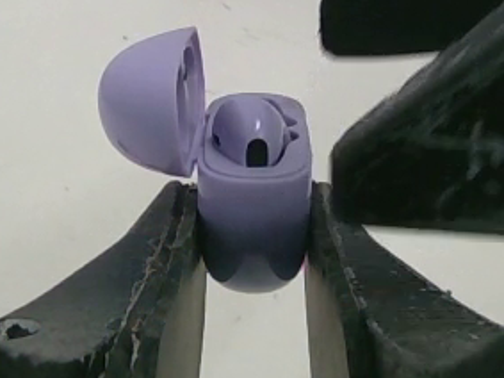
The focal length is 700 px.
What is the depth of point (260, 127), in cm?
12.2
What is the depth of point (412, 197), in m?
0.089
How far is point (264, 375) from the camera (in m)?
0.333
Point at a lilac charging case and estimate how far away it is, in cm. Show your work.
Pixel: (244, 143)
Edges: (144, 41), (304, 254)
Apparent size = sqrt((304 - 144)^2 + (254 - 41)^2) = 266 px
Actual size: about 4.7 cm
Depth = focal length * actual size / apparent size = 700 * 4.7 / 266 = 12.4 cm
